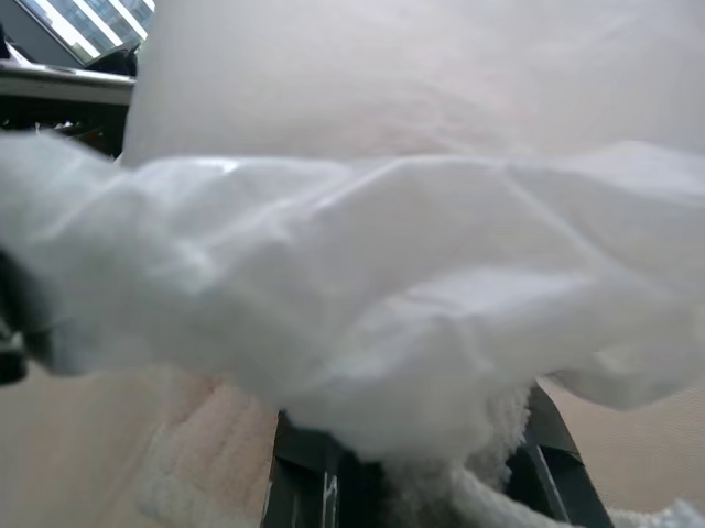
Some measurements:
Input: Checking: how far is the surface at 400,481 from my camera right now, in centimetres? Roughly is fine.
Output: 6 cm
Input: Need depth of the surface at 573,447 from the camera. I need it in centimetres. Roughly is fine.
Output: 6 cm
